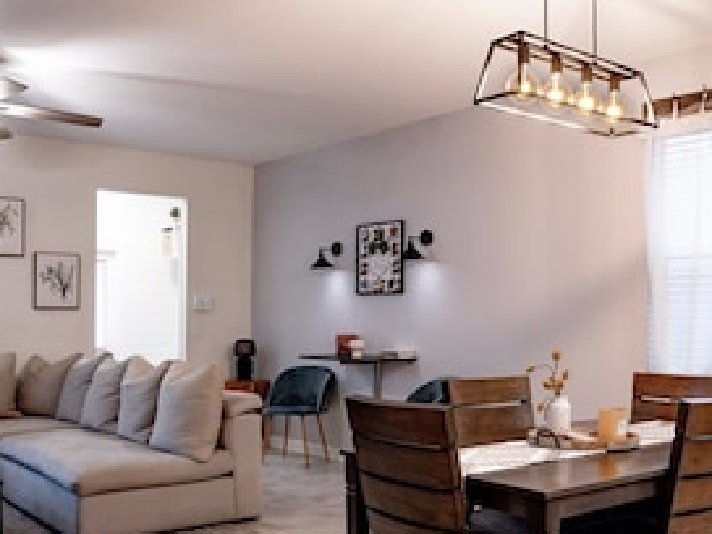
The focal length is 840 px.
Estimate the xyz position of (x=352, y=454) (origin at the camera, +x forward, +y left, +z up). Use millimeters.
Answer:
(2660, 10, -605)

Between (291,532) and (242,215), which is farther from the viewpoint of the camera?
(242,215)

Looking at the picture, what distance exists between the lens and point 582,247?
499cm

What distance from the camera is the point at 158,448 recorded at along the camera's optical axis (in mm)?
4722

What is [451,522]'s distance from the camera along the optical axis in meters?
2.17

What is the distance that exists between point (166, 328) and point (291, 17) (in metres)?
5.30

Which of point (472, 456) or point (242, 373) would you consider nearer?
point (472, 456)

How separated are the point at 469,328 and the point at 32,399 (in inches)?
128

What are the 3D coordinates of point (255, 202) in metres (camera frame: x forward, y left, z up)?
(7.95, 0.93, 0.57)

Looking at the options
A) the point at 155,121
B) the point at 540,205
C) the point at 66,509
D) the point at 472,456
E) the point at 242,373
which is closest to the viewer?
the point at 472,456

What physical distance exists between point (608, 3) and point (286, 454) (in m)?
4.67

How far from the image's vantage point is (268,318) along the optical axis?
7.72 meters

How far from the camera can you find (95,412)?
5.57 metres

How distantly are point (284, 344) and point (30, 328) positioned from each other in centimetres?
208

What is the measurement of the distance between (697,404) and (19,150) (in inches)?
231

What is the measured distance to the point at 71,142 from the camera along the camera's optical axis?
7.00 meters

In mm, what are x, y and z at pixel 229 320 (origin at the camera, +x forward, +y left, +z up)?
(7777, 1156, -513)

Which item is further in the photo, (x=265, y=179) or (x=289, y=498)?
(x=265, y=179)

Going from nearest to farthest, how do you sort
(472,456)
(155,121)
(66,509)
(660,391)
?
1. (472,456)
2. (660,391)
3. (66,509)
4. (155,121)

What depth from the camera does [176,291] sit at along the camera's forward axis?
8.18m

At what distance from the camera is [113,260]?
9186 millimetres

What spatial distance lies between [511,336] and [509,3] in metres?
2.25

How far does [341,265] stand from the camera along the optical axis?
691cm
